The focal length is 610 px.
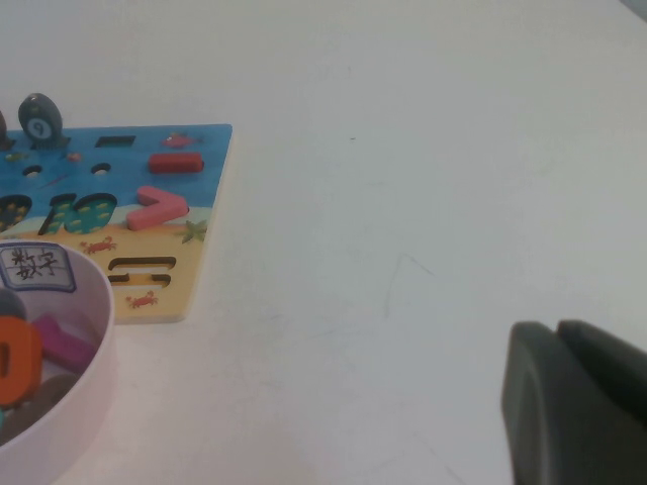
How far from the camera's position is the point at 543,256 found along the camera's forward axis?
1.031 ft

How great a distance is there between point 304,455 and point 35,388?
122 mm

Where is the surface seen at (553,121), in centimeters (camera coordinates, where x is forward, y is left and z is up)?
(41.2, -15.9, 8.6)

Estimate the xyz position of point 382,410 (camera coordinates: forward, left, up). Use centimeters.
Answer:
(25.5, -2.8, -6.7)

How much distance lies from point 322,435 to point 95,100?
1.183 ft

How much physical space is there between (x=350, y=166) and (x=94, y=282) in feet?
0.601

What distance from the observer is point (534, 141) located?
396mm

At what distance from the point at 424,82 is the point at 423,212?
6.36 inches

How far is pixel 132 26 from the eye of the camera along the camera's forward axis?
598mm

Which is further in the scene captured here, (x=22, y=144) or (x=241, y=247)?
(x=22, y=144)

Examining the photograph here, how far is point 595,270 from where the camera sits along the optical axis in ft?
0.992

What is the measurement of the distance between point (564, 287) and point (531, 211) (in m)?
0.062

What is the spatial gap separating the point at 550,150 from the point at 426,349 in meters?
0.183

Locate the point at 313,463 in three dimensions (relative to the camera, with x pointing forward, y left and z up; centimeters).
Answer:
(24.2, 0.1, -8.5)

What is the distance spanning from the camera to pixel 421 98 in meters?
0.451

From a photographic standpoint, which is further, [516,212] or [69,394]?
[516,212]

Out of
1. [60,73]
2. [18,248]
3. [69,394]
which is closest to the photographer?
[69,394]

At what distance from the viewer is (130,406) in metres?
0.273

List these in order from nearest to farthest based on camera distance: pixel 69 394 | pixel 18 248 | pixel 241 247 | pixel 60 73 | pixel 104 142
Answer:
pixel 69 394 < pixel 18 248 < pixel 241 247 < pixel 104 142 < pixel 60 73

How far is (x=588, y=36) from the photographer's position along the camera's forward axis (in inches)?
19.83

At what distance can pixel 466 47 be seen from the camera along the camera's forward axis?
506 mm

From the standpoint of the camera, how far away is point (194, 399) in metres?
0.271

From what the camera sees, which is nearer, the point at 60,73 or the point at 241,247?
the point at 241,247
